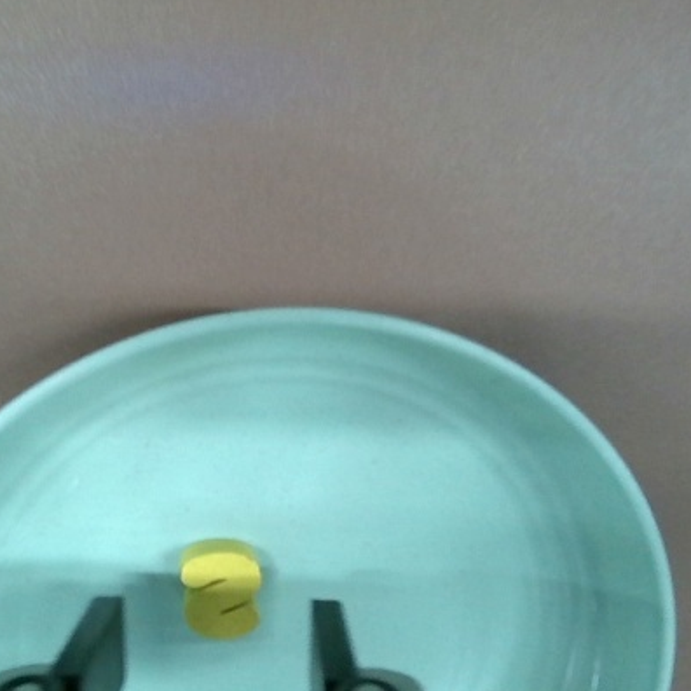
- State the gripper-frame displacement from the fingertips to the green plate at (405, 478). Use centimeters. Digits only. Use signs: + is right and down and forward.
= 4.6, -3.8, 0.7
